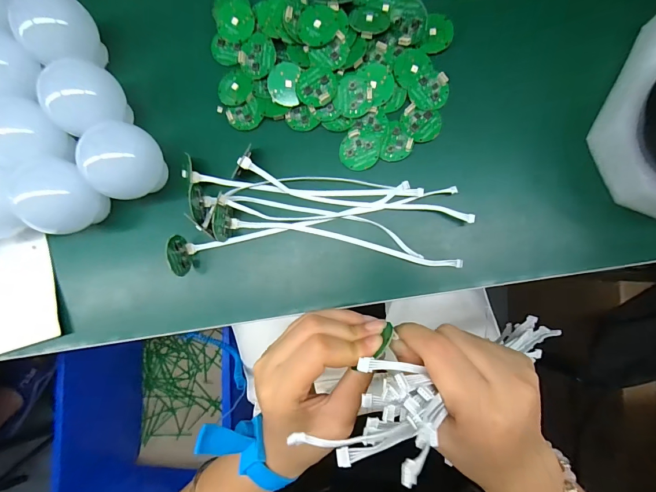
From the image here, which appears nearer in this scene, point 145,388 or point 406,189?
point 406,189

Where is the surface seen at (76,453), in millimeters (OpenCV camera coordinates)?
(-599, 493, 825)

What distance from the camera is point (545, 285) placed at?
0.67m

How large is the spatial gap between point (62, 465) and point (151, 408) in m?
0.25

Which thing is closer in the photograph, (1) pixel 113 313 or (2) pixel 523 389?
(2) pixel 523 389

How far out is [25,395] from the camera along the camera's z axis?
0.89m

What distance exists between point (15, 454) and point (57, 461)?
0.28m

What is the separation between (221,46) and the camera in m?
0.32

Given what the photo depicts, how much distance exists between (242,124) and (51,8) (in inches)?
6.69

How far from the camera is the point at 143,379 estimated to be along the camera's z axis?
1.04 m

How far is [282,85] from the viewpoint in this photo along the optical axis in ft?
0.99

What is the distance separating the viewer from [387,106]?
30.3 cm

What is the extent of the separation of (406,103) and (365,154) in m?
0.06

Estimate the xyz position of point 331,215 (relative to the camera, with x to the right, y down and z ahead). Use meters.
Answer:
(0.003, -0.027, 0.304)

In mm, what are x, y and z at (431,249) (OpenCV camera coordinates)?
(89, 3, 300)

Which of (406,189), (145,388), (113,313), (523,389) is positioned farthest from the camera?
(145,388)

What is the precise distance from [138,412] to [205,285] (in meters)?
0.96

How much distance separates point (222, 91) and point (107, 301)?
22.1 centimetres

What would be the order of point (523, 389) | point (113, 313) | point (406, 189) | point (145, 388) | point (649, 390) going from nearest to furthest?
point (523, 389)
point (406, 189)
point (113, 313)
point (649, 390)
point (145, 388)

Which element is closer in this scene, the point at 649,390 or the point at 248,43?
the point at 248,43

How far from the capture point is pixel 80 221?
29.7cm

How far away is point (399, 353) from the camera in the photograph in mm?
204

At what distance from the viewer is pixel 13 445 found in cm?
90.6
